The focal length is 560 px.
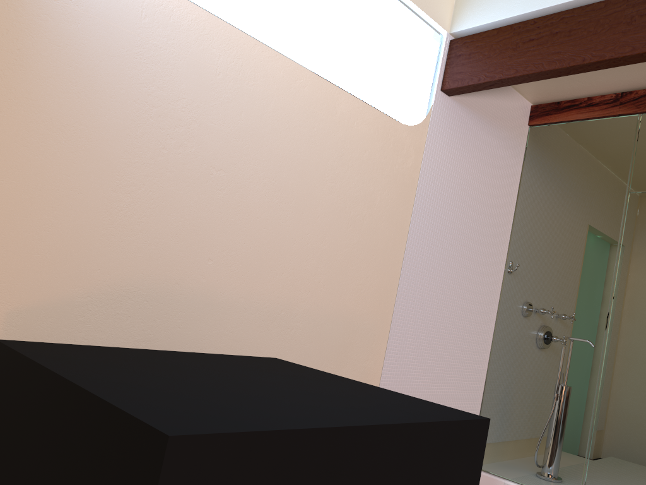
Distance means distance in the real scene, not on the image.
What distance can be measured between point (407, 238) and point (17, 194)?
184 centimetres

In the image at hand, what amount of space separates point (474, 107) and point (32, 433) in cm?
290

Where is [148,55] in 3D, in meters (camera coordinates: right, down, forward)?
(-0.58, -0.69, 1.86)

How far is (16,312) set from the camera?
63.7 inches

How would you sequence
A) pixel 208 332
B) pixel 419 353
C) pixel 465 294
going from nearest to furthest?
pixel 208 332, pixel 419 353, pixel 465 294

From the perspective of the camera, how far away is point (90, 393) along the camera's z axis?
0.91 metres

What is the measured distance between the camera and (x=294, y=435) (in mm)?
896

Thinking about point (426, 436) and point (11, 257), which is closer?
point (426, 436)

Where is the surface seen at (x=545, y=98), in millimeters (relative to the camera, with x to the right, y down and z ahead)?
(1447, -1080, 3639)

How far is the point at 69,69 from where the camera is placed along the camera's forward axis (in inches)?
66.2

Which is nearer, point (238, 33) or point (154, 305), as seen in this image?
point (154, 305)

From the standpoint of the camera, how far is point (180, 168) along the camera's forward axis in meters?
1.95

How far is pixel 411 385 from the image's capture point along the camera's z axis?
3021 millimetres

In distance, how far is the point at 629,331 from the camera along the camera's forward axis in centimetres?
305

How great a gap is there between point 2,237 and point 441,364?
7.76 ft

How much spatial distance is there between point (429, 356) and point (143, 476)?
2.51 metres

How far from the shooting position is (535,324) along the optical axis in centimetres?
341

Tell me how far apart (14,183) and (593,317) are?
9.68 feet

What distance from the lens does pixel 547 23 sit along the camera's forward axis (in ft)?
8.73

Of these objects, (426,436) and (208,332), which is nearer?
(426,436)

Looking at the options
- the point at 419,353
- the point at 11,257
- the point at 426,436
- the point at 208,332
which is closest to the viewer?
the point at 426,436

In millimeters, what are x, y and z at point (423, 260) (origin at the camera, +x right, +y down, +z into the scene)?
(539, -23, 2995)

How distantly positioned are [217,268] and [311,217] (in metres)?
0.52
